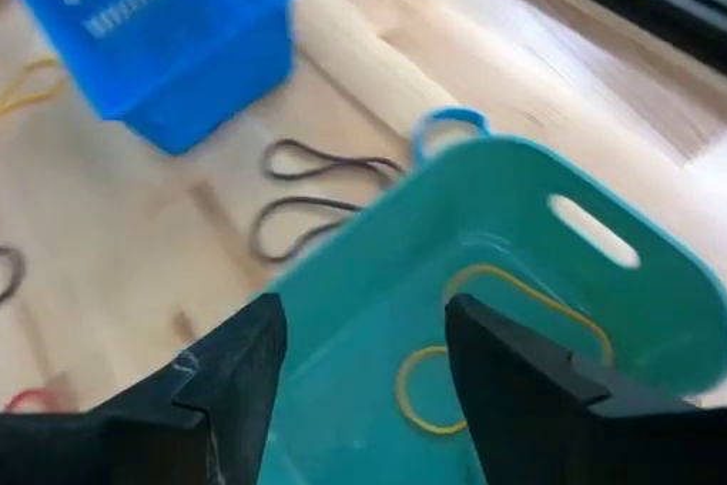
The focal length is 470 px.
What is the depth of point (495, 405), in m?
0.08
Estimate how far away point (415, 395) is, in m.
0.18
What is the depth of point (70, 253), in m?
0.25
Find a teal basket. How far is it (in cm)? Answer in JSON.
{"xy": [465, 214], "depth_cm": 19.0}
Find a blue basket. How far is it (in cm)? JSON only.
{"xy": [196, 70], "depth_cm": 21.8}
